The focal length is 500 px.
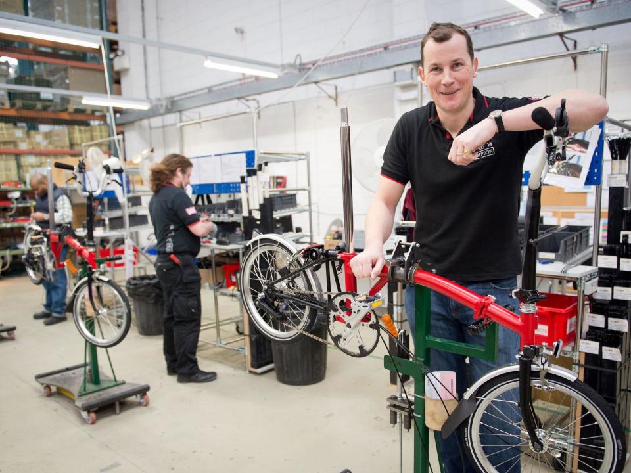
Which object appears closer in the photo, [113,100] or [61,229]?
[61,229]

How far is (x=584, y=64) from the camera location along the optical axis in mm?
4789

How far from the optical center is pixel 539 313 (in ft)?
7.92

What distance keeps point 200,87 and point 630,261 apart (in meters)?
8.10

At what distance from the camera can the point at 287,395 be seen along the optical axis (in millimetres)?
3385

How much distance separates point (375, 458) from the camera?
2559 millimetres

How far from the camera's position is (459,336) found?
1489mm

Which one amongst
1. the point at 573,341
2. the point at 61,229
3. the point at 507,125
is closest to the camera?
the point at 507,125

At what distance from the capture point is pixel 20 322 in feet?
18.0

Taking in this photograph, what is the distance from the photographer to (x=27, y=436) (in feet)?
9.70

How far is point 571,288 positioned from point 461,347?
13.3ft

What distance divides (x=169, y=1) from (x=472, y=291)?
9.64 m

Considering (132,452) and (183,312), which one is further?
(183,312)

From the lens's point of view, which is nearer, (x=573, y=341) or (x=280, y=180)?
(x=573, y=341)

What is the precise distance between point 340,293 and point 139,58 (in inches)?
399

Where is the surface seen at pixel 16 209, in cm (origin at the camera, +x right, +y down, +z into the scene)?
(-530, -48, 880)

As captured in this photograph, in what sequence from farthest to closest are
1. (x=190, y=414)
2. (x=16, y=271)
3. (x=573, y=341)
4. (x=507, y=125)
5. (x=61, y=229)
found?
1. (x=16, y=271)
2. (x=61, y=229)
3. (x=190, y=414)
4. (x=573, y=341)
5. (x=507, y=125)

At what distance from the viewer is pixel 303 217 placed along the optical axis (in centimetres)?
742

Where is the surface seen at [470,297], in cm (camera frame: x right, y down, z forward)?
(40, 16, 127)

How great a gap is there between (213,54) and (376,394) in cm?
444

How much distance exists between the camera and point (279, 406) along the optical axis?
320 cm

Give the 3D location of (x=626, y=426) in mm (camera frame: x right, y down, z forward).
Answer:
(1559, 955, 2490)

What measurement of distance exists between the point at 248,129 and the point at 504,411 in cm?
743
